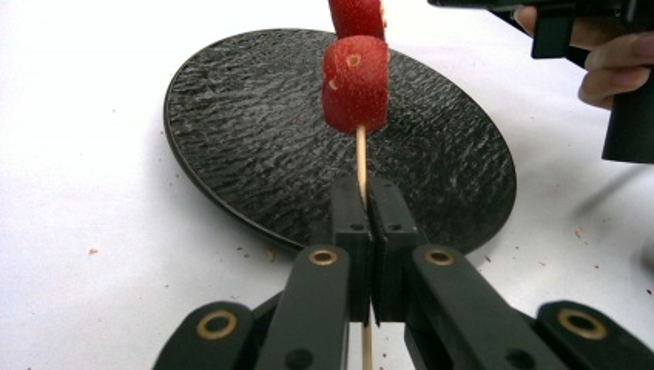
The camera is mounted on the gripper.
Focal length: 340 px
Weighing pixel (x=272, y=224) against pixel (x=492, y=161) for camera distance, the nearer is pixel (x=272, y=224).
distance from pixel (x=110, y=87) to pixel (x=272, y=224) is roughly 14.9 centimetres
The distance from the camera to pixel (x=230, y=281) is 13.9 centimetres.
